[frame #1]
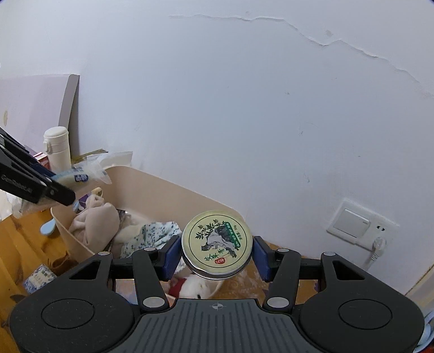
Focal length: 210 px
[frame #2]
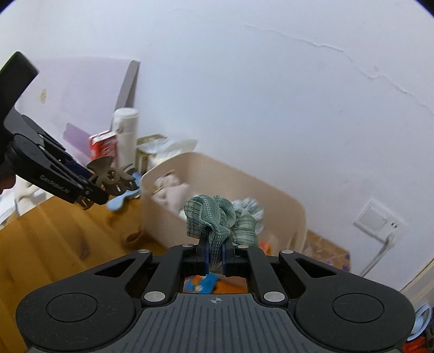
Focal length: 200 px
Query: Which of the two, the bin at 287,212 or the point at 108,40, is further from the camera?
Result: The point at 108,40
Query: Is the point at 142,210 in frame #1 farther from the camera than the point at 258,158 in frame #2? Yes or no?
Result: No
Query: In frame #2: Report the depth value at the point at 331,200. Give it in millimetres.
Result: 475 millimeters
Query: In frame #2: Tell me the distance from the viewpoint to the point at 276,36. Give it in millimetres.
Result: 358 millimeters
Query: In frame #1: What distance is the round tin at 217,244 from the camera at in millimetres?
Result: 128 millimeters
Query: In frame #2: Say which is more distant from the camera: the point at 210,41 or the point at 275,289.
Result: The point at 210,41
